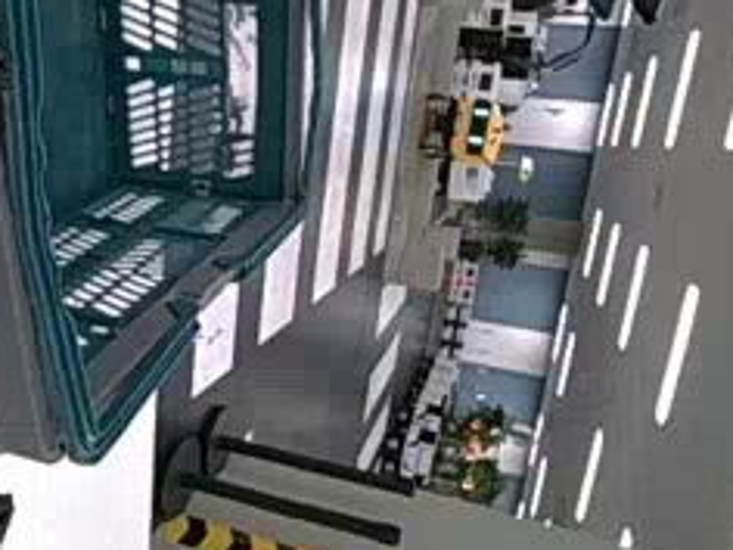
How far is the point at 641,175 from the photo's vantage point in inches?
358.66

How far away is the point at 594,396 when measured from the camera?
9354 mm

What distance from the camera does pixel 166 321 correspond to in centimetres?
32.5

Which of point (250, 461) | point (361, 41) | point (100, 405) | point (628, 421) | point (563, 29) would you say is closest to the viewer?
point (100, 405)

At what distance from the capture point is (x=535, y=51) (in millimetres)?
9376

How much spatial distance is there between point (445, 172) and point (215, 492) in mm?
6906

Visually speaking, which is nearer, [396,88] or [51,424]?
[51,424]

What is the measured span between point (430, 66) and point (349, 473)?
508.4cm

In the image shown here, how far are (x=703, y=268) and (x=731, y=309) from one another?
0.903 meters

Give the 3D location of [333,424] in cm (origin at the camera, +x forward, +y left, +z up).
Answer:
(559.9, 28.8, -124.2)

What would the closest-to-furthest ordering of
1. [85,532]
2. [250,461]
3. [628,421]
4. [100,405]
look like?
[100,405]
[85,532]
[250,461]
[628,421]

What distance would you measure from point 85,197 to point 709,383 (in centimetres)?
556.5

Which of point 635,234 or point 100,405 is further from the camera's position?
point 635,234

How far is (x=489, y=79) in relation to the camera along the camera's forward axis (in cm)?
870.8

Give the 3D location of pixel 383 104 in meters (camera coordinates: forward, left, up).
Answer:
(5.273, -0.108, 1.311)

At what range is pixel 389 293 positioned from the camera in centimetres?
727.4

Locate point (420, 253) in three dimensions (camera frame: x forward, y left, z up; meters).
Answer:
(6.867, -0.507, 0.214)

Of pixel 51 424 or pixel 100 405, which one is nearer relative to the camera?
pixel 51 424

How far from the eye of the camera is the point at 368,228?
18.100 ft

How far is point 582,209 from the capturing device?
13.639 m

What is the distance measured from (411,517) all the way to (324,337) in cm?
196.9

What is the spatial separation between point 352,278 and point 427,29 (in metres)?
2.697

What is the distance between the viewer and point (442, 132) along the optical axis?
22.794 feet
